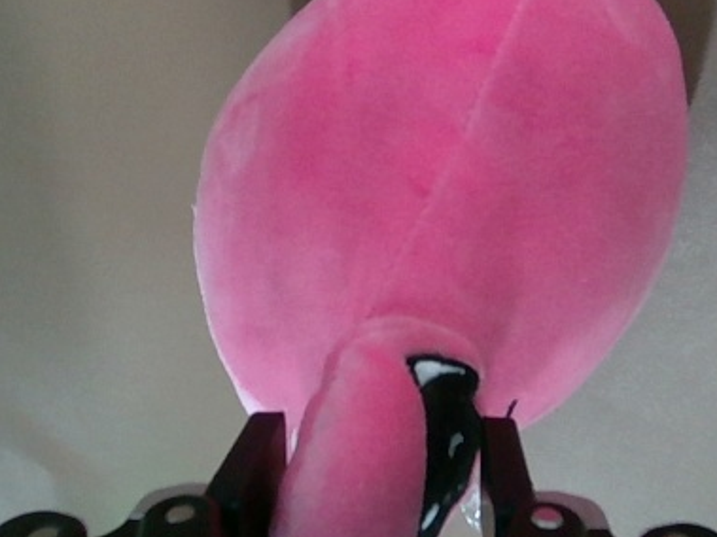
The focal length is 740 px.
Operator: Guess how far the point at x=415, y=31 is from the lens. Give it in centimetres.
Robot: 17.2 centimetres
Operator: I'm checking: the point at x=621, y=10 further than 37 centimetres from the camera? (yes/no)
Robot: no
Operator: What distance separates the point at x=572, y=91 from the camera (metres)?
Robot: 0.168 metres
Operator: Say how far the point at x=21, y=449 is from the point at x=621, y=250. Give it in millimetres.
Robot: 677 millimetres
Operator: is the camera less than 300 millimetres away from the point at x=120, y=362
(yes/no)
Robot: no
